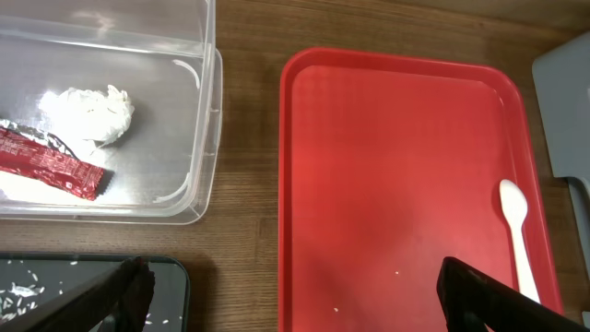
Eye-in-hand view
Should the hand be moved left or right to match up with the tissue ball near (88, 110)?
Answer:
left
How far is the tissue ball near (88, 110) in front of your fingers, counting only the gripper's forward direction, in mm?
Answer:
about 183 mm
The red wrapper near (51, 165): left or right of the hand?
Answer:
left
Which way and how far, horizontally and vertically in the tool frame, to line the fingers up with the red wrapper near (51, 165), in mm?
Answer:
left 212 mm and down 40 mm
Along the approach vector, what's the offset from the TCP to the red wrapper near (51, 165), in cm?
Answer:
about 16.1 cm
